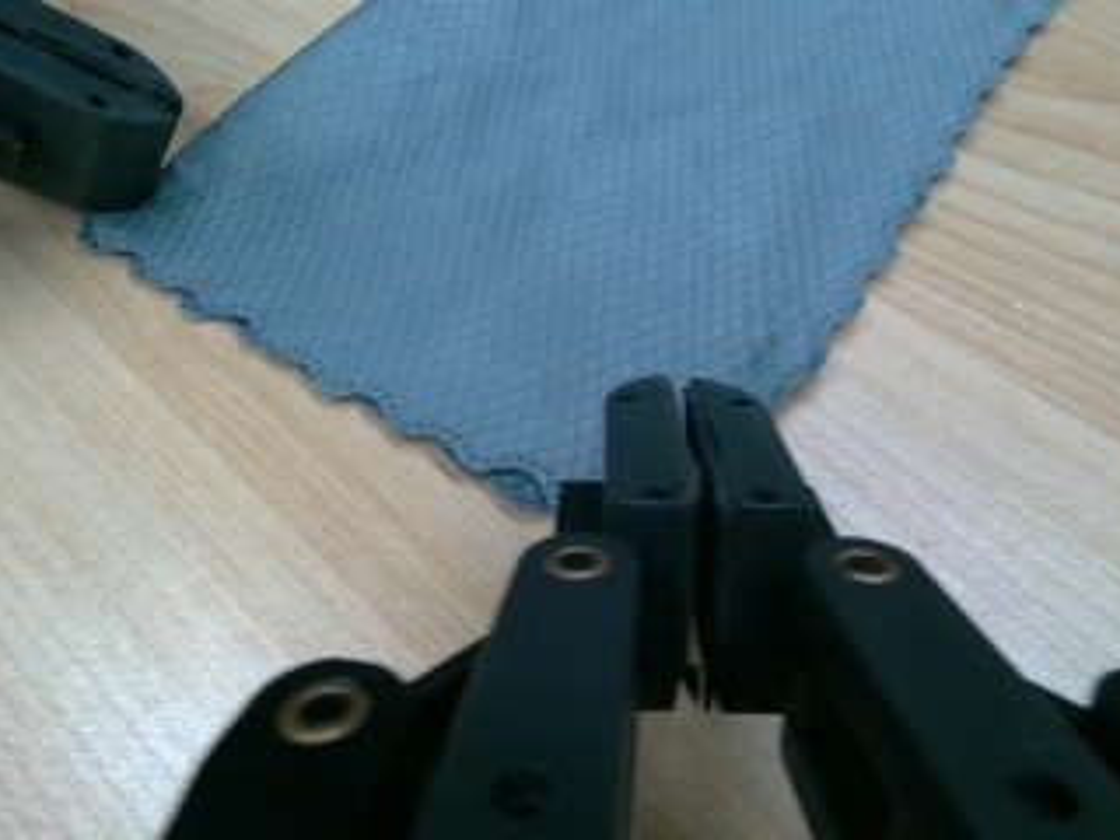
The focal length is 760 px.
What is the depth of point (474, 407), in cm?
12.1
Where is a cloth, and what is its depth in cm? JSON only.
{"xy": [547, 201], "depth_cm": 14.2}
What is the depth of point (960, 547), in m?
0.11
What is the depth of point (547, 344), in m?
0.13
